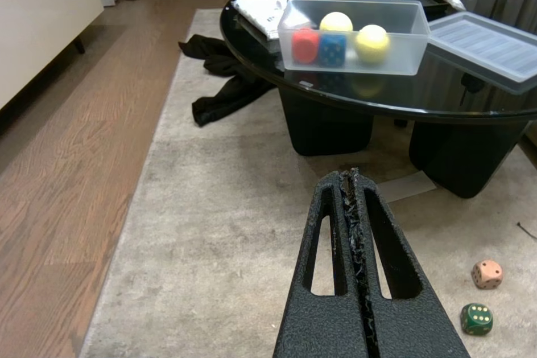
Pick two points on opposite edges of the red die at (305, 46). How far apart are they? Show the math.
Actual size: about 6.1 cm
Edges: (305, 28), (305, 64)
Apparent size = 64 - 28 = 36 px
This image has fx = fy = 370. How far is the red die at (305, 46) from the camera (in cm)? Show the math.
Distance from the camera = focal length * actual size / apparent size = 370 * 6.1 / 36 = 62.7 cm
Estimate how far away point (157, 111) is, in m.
1.330
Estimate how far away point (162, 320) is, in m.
0.766
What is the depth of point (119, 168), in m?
1.112
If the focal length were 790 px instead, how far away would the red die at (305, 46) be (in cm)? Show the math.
Distance from the camera = focal length * actual size / apparent size = 790 * 6.1 / 36 = 133.9 cm
